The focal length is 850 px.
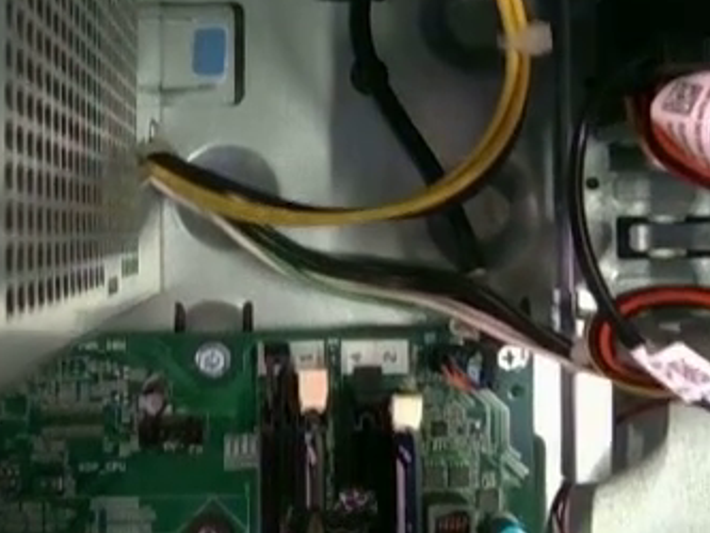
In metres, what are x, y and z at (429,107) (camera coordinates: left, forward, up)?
(-0.019, 0.220, 0.041)

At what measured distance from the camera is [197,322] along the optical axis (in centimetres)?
21.2

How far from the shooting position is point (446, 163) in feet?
0.723

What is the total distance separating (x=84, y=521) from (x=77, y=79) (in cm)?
12.7

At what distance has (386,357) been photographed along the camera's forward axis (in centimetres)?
20.9

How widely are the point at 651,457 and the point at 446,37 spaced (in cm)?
12.4

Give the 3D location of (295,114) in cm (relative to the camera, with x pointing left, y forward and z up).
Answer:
(1.5, 21.6, 3.9)

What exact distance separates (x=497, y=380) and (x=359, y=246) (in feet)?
0.156

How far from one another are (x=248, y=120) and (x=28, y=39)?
0.413 feet

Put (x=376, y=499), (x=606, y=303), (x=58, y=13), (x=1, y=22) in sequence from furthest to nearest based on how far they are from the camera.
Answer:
(x=376, y=499), (x=606, y=303), (x=58, y=13), (x=1, y=22)

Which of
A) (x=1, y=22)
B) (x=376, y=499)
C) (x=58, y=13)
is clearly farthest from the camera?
(x=376, y=499)

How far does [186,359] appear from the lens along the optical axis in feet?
0.672

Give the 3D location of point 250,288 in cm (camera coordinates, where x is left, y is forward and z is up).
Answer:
(2.7, 21.5, -0.6)

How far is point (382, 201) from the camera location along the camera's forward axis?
219 millimetres

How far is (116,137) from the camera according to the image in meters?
0.149

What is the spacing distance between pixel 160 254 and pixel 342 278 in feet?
0.152

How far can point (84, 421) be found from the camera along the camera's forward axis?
7.98 inches

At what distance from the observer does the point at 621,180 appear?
22.0 cm

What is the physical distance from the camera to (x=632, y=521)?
0.768 ft

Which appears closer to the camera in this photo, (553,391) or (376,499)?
(376,499)

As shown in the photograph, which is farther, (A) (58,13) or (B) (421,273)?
(B) (421,273)

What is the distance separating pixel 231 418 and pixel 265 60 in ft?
0.298

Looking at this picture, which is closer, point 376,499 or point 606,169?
point 376,499
